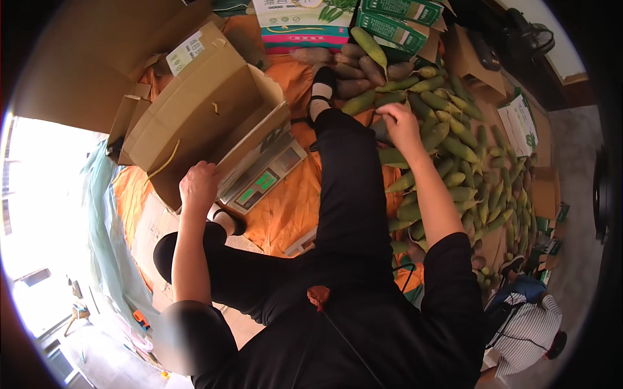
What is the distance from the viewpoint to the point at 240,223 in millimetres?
724

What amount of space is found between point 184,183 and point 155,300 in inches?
40.76

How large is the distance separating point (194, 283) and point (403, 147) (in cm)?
46.1

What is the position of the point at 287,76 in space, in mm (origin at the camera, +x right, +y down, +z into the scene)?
(-73, -469, 694)

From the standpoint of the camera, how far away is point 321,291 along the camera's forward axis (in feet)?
0.942

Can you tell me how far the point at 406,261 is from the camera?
76.7 cm

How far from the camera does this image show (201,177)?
1.097 feet

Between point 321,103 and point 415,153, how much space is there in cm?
38.9

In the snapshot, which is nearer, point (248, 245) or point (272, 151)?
point (272, 151)

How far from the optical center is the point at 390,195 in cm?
77.3

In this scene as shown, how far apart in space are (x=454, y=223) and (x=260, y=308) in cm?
45.3

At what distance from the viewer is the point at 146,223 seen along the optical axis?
756mm

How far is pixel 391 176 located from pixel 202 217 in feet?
2.306

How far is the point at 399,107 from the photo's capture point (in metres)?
0.349

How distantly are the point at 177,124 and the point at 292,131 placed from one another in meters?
0.453

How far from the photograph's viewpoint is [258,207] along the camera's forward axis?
762mm

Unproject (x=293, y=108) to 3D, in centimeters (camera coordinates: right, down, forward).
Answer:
(-5.1, -33.7, 73.8)

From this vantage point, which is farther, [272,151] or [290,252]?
[290,252]

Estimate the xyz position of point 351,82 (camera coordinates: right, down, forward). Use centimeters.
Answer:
(17.7, -43.2, 67.8)

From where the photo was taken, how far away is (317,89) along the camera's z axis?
625 millimetres
